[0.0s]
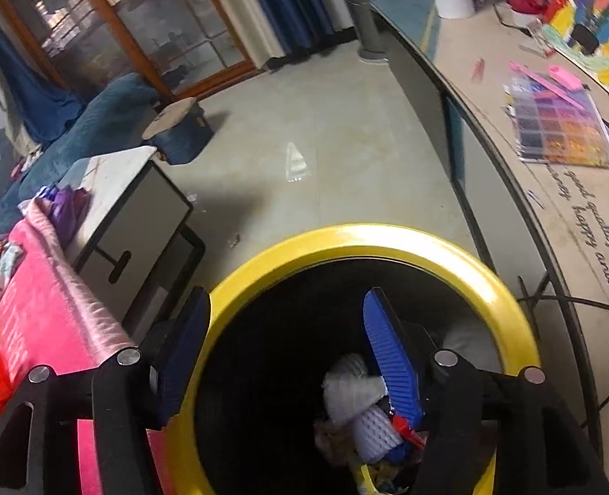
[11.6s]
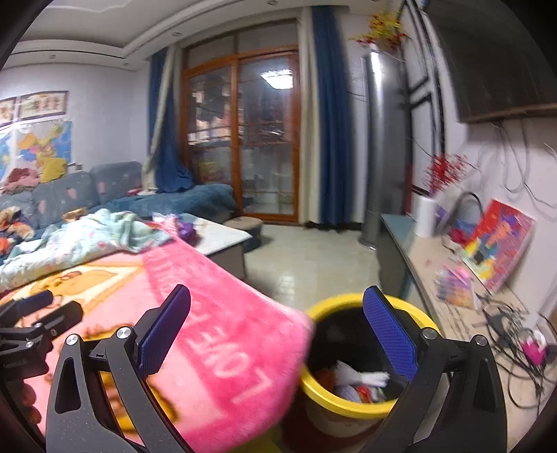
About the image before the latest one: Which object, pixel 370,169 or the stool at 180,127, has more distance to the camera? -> The stool at 180,127 is more distant.
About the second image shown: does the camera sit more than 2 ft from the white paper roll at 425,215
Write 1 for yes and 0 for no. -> 1
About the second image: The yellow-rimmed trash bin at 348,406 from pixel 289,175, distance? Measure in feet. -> About 8.1 ft apart.
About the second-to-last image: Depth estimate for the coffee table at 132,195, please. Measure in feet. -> 2.6 ft.
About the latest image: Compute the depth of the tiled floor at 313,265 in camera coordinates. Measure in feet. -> About 5.2 ft.
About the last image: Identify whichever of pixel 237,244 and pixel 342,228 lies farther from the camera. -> It would be pixel 342,228.
